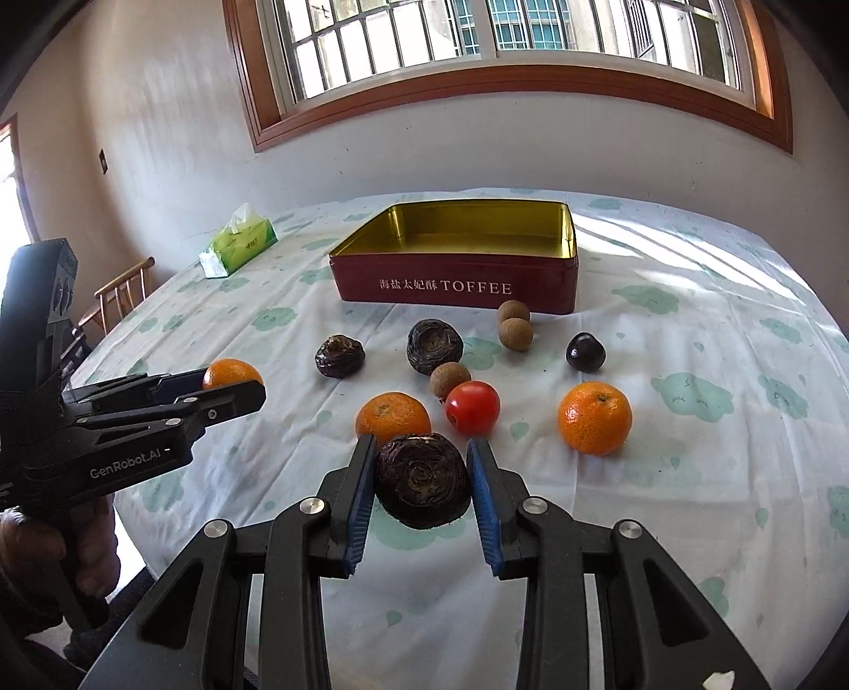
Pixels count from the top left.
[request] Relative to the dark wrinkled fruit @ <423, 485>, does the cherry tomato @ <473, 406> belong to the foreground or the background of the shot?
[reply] the background
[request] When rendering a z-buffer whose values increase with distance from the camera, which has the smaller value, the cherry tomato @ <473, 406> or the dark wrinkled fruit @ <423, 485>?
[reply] the dark wrinkled fruit
